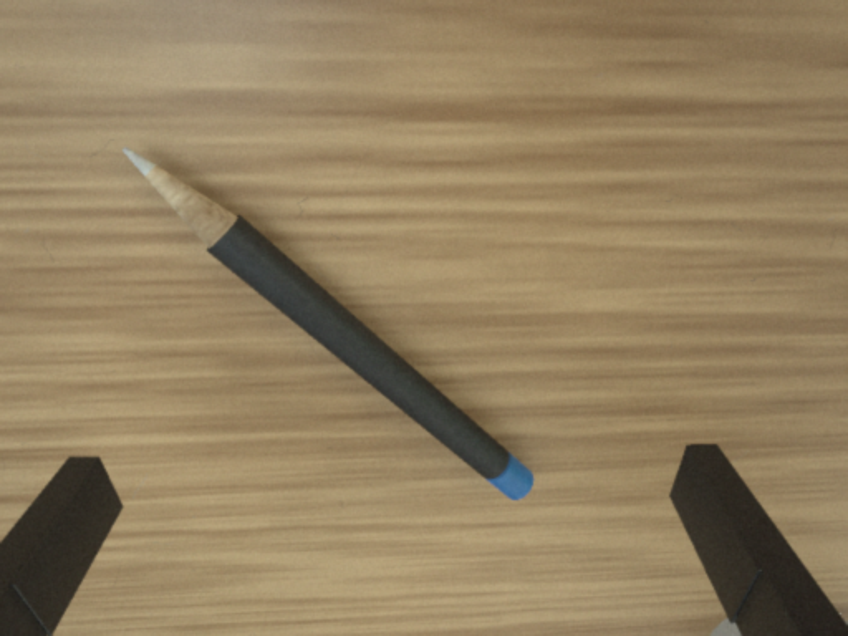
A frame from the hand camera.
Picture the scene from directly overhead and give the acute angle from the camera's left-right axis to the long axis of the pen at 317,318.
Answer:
49°.
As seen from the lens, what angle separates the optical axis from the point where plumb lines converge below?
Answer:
32°.
